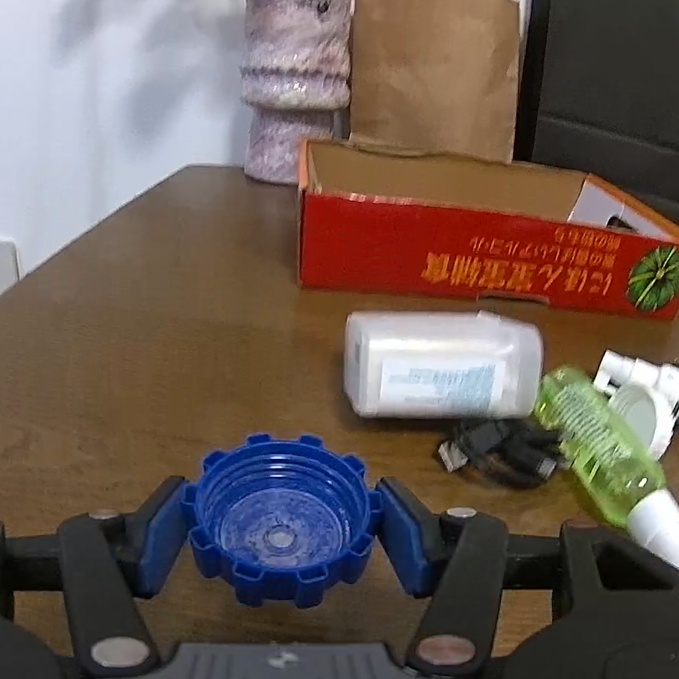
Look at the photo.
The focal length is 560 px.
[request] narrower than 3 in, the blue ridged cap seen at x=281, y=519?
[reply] yes
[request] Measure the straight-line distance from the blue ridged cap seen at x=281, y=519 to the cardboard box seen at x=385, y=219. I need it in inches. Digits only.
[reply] 10.3
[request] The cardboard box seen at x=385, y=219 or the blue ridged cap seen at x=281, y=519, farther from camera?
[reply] cardboard box
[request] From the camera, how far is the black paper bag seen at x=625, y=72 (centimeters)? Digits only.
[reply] 49.4
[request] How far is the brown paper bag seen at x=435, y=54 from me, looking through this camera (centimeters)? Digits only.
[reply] 58.0
